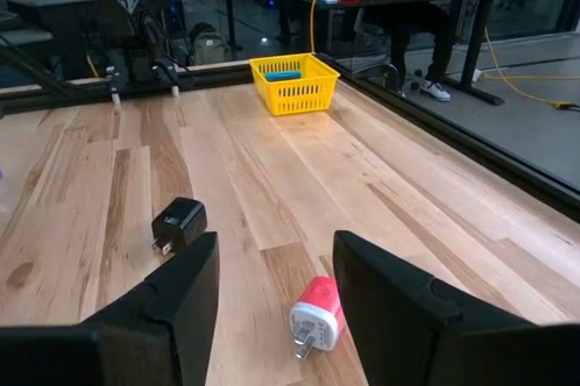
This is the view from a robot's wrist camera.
Which of the red-white plug at column 316, row 315 or the black plug at column 178, row 224 leaves more empty space between itself and the bottom of the image?
Answer: the black plug
Which direction, left or right as seen in the image, should the red-white plug at column 316, row 315 be nudged to get it closer to the black plug at column 178, row 224?
Answer: left
Printing this photo line by line beginning at the top, would the red-white plug at column 316, row 315 start printing earlier than the black plug at column 178, row 224?
Answer: no
